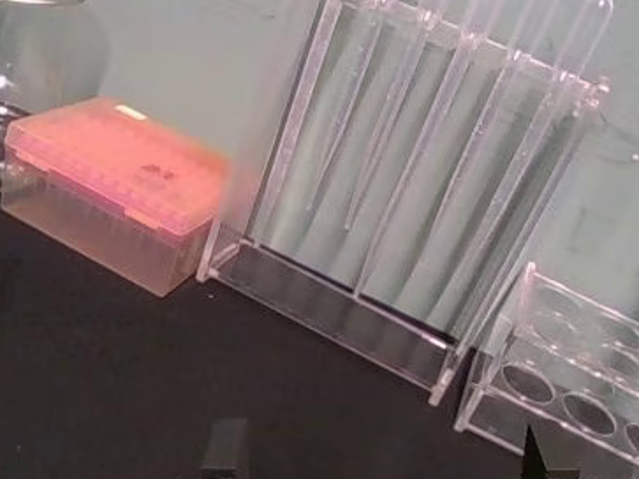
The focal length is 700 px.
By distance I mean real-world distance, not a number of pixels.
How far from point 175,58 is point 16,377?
21.8cm

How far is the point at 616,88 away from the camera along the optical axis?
35.2 centimetres

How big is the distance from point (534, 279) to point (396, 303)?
0.289 ft

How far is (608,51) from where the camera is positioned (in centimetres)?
34.6

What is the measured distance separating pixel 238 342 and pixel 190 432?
0.07 m

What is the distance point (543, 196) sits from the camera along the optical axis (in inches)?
13.67

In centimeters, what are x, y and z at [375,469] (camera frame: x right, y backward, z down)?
(2.7, -32.5, 10.7)

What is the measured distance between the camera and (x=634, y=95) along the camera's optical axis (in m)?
0.35

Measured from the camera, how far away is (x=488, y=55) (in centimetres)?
34.7

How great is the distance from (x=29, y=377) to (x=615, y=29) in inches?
12.71

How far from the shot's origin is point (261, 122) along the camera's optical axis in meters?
0.42

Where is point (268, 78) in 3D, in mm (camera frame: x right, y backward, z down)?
(-30, -414, -96)

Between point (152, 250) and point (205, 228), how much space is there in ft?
0.10

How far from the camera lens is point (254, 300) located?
40.3 cm

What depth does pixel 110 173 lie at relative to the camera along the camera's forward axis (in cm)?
37.1

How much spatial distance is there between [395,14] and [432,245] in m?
0.14

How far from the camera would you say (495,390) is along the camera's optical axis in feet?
1.17

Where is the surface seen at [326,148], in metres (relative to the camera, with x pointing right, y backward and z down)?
(0.005, -0.420, -0.055)
